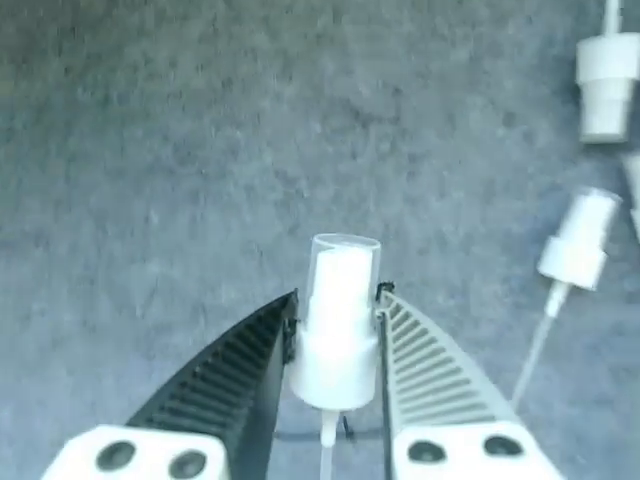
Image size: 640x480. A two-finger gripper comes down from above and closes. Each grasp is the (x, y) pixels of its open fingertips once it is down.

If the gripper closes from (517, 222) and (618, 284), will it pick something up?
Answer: Yes

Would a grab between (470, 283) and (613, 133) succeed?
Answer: No

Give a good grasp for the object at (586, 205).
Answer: [[525, 220], [625, 249]]

